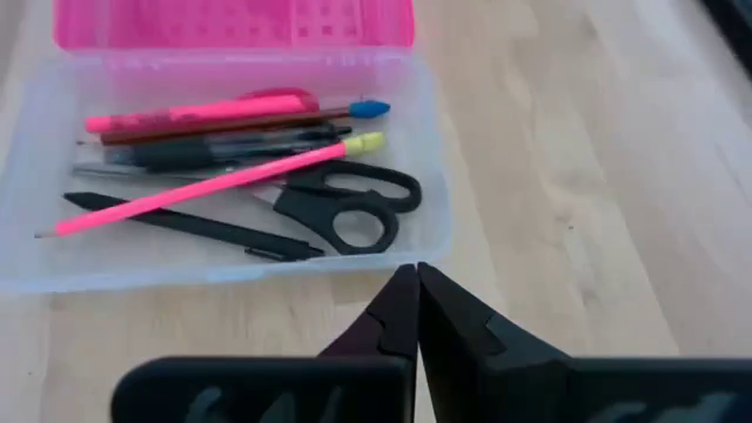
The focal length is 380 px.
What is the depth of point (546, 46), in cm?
28.8
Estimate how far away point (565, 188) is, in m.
0.242
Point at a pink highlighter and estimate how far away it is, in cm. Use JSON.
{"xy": [267, 105], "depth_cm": 22.5}
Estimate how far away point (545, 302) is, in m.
0.212
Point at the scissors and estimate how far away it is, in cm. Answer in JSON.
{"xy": [303, 199], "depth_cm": 20.6}
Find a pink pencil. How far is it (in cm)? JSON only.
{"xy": [361, 145], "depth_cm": 22.0}
